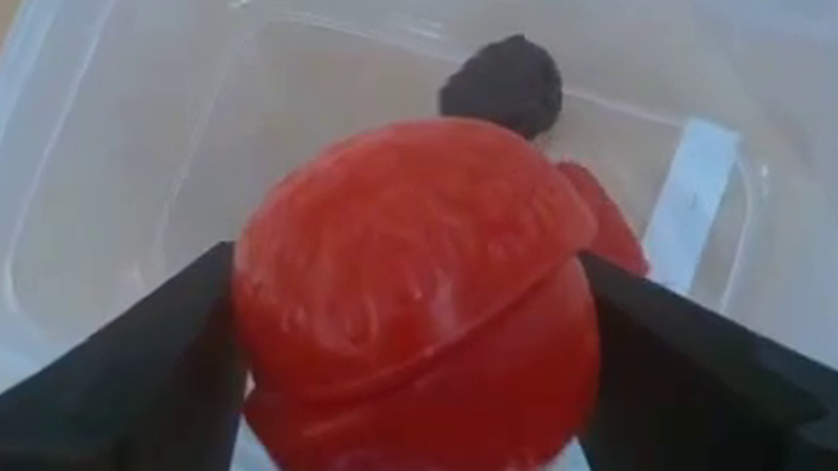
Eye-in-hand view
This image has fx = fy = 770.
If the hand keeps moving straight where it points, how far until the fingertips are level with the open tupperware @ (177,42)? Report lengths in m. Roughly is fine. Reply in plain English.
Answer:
The approach depth from the fingertips to the open tupperware @ (177,42) is about 0.09 metres.
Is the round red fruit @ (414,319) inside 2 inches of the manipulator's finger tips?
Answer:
yes
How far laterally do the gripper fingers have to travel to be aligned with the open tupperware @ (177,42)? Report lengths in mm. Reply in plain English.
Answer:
The side-to-side move that centers the gripper on the open tupperware @ (177,42) is 51 millimetres to the left.
